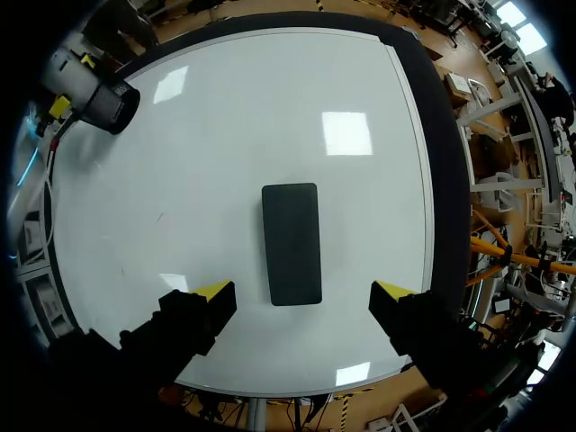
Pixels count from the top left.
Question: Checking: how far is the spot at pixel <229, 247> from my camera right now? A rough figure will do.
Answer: 8 inches

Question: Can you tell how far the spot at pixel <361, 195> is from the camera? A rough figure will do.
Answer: 8 inches

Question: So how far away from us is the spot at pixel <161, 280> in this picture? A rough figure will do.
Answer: 8 inches

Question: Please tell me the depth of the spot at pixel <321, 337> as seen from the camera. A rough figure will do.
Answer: 8 inches

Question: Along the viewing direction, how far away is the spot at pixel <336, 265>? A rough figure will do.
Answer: 8 inches

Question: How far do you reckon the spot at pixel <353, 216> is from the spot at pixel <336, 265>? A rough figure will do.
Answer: 2 inches

